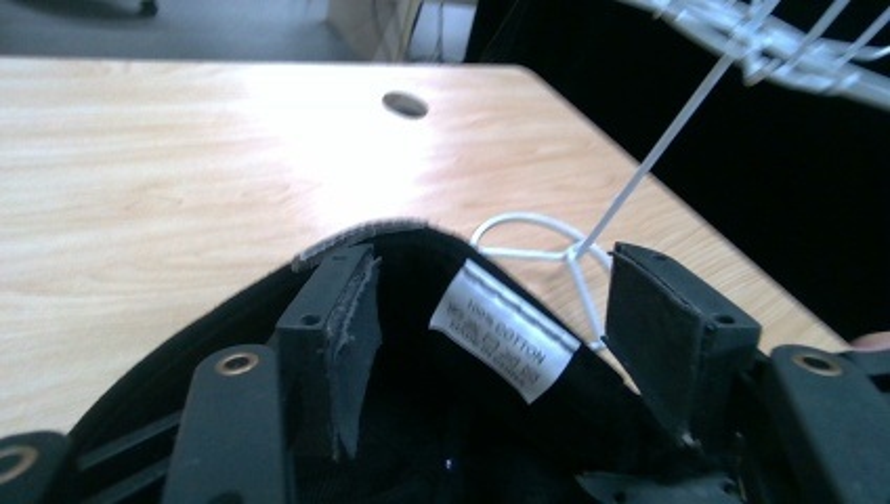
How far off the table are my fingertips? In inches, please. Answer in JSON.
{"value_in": 6.2}
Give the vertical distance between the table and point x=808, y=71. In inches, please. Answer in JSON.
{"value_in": 7.9}
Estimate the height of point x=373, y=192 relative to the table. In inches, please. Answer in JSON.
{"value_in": 0.0}
